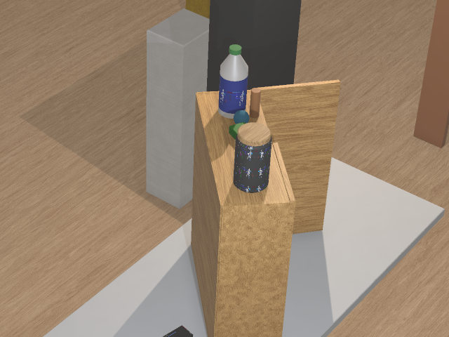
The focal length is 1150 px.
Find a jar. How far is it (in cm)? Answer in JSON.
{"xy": [252, 157], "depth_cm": 258.6}
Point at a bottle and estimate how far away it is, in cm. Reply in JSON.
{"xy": [233, 83], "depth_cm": 282.8}
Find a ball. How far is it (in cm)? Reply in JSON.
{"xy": [240, 116], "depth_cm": 284.0}
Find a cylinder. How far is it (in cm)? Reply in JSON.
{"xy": [255, 102], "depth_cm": 286.7}
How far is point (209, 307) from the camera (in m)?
2.928
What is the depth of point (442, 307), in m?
4.375
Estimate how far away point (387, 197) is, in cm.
349.8
